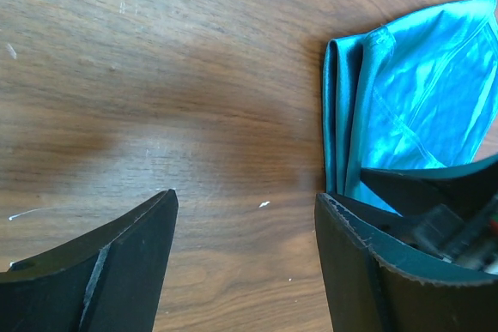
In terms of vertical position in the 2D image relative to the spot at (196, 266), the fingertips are further up.
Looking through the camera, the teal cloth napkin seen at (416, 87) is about 31.3 centimeters away.
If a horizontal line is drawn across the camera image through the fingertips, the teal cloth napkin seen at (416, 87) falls above it.
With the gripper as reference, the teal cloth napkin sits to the right.
